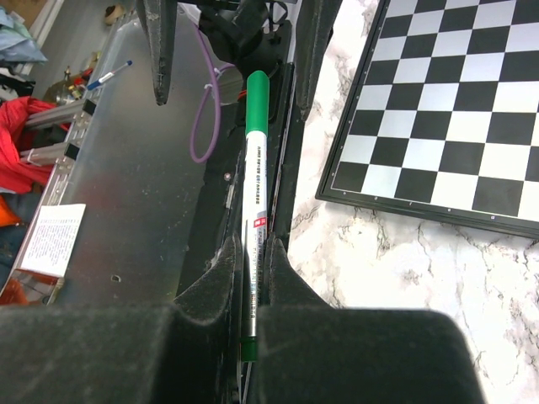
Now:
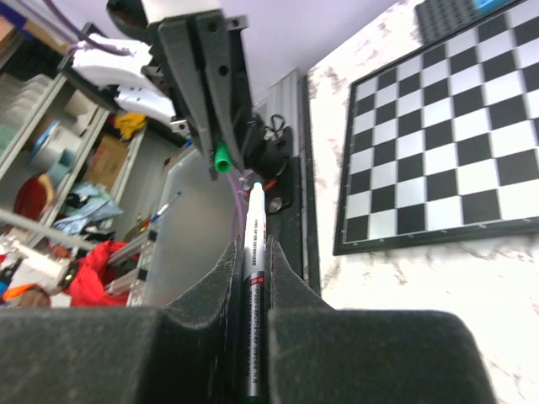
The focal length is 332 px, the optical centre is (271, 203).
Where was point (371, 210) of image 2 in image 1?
[372, 161]
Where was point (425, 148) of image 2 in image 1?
[454, 107]
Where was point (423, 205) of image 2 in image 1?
[434, 174]
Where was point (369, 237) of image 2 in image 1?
[362, 191]
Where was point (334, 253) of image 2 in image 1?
[316, 196]
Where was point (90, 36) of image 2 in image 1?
out of view
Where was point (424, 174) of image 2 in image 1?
[445, 138]
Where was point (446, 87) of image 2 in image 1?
[502, 38]
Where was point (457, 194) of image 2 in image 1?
[477, 173]
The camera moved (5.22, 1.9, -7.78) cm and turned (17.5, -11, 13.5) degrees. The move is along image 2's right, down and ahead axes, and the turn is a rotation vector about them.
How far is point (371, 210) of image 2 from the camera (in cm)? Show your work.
Same point in image 1: (372, 161)
Lens distortion: small
Corrected for the turn = (372, 161) rotated by (-17.5, 11, -13.5) degrees = (445, 231)
Shift in x = 445 - 371 = 74 px
Pixels from centre = 445 - 271 = 174 px
Depth = (focal length · move right - pixels from centre · move ahead) / shift = (332 · 5.22 - 174 · (-7.78)) / 74 = (1733.04 - (-1353.72)) / 74 = 3086.76 / 74 = 41.7 cm
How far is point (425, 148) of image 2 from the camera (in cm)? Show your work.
Same point in image 1: (454, 107)
Lens distortion: small
Corrected for the turn = (454, 107) rotated by (-17.5, 11, -13.5) degrees = (513, 155)
Shift in x = 513 - 425 = 88 px
Pixels from centre = 513 - 271 = 242 px
Depth = (focal length · move right - pixels from centre · move ahead) / shift = (332 · 5.22 - 242 · (-7.78)) / 88 = (1733.04 - (-1882.76)) / 88 = 3615.8 / 88 = 41.1 cm
